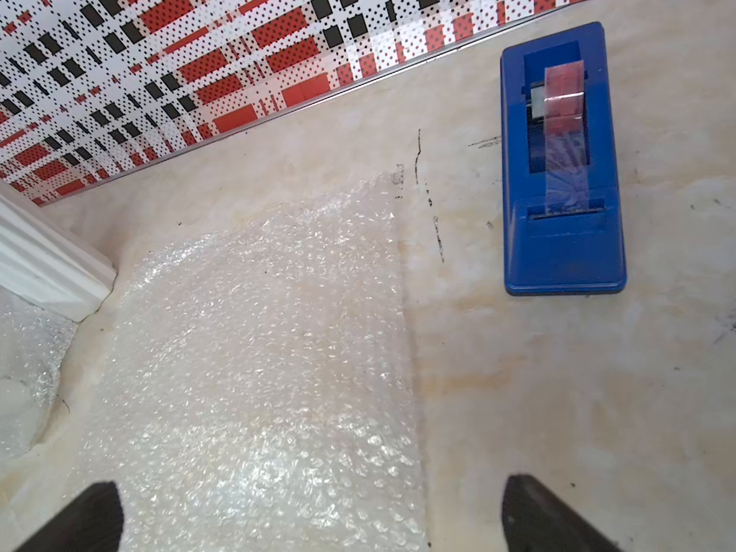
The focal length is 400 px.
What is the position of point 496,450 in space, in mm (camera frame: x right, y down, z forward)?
(68, 89, 229)

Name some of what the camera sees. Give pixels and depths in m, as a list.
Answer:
- blue tape dispenser (563, 164): 0.243 m

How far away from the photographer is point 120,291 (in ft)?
1.375

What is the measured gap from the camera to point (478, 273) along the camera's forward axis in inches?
11.48

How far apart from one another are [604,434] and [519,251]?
0.315 feet

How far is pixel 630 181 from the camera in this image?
0.292m

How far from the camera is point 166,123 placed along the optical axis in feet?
1.790

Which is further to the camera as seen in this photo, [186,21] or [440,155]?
[186,21]

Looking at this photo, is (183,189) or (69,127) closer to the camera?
(183,189)

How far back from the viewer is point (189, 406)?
30.5 centimetres

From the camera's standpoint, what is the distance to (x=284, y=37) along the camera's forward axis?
18.35 inches

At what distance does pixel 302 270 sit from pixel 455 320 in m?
0.137

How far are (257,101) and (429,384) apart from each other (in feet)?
1.419

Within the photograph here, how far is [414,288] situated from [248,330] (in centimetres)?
14.1

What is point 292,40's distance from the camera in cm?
46.8

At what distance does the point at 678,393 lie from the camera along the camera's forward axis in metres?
0.221

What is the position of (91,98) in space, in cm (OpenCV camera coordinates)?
(-38.7, -23.3, 50.9)

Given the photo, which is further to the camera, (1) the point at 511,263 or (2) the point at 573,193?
(1) the point at 511,263
